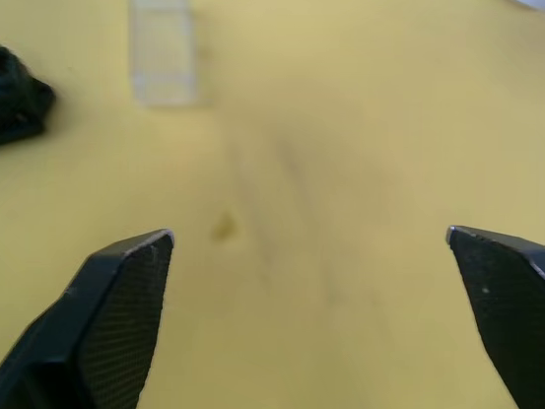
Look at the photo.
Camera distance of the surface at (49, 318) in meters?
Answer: 0.061
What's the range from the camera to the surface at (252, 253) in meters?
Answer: 0.192
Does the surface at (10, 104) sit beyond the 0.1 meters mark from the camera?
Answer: Yes.
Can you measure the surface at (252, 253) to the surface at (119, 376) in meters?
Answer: 0.126
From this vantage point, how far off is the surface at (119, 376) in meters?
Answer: 0.067
